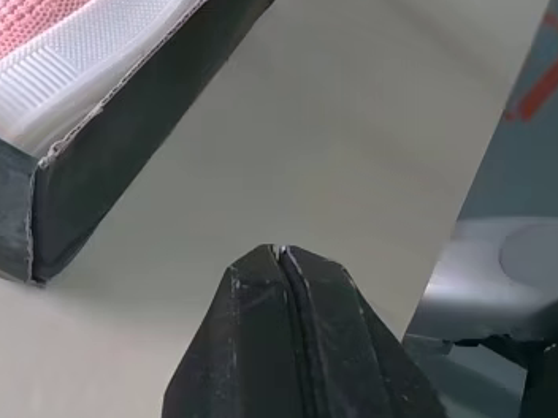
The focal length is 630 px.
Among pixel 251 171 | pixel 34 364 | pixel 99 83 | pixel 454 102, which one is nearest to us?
pixel 99 83

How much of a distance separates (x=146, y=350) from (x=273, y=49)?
144mm

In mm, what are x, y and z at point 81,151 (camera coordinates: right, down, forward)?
(-43, -13, 134)

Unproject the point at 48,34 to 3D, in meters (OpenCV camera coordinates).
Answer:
(-0.058, -0.044, 0.154)

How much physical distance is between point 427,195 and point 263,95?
0.256ft

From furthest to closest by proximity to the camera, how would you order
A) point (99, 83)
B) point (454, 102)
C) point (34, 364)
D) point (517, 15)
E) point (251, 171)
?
point (517, 15)
point (454, 102)
point (251, 171)
point (34, 364)
point (99, 83)

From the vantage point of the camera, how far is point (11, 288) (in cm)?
18.8

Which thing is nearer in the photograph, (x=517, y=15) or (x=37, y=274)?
(x=37, y=274)

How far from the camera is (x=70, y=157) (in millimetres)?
129

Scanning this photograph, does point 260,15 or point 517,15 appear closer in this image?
point 260,15

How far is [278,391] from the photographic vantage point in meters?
0.063

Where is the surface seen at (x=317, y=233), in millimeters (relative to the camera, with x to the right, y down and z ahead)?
(14, 9, 236)

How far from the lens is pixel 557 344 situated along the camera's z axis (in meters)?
0.394

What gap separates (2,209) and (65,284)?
6.5 centimetres

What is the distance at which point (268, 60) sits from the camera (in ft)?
0.882

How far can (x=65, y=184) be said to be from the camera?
13.5cm

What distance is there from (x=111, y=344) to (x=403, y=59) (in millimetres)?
187

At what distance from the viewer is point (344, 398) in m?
0.063

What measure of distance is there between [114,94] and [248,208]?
4.00 inches

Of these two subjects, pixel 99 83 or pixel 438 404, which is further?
pixel 99 83

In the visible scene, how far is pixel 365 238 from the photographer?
9.52 inches

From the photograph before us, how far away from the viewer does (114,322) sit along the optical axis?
194 millimetres

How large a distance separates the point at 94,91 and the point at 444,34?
20.9 cm
